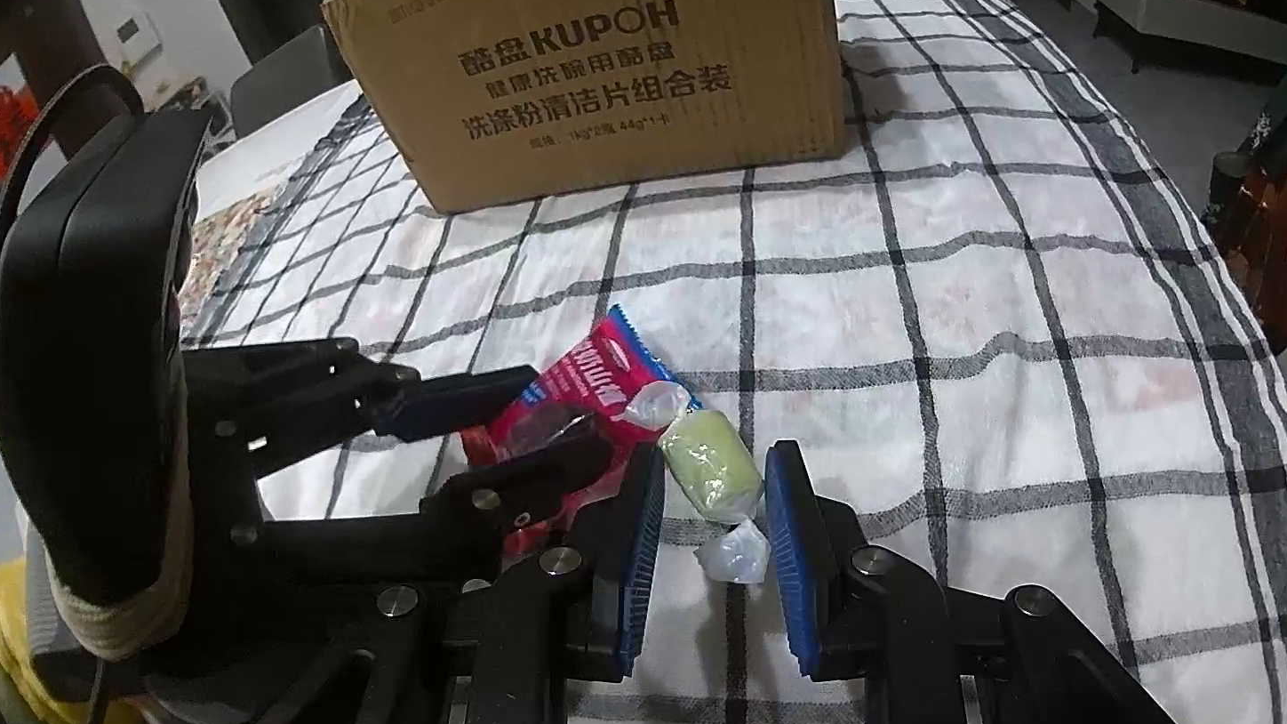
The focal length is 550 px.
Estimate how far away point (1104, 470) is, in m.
0.134
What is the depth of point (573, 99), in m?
0.233
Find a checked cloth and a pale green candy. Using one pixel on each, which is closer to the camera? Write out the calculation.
Checked cloth: at (1004, 344), depth ~ 17.2 cm
Pale green candy: at (707, 457), depth ~ 12.2 cm
Compare the depths: 12.2 < 17.2
Answer: pale green candy
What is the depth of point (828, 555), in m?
0.082
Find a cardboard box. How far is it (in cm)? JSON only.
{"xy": [628, 23], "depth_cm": 20.3}
